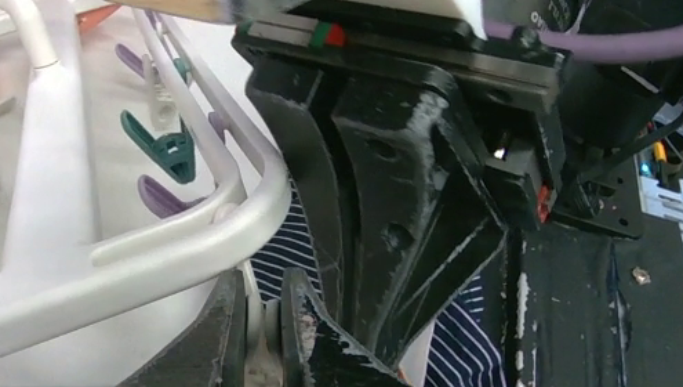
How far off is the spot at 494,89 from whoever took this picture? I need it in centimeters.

13 centimeters.

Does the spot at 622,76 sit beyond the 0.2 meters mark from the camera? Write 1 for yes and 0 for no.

1

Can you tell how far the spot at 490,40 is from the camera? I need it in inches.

5 inches.

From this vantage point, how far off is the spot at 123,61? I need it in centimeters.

41 centimeters.

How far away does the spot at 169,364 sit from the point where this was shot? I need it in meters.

0.09 meters.

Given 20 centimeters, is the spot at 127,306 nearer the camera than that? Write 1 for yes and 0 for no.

1

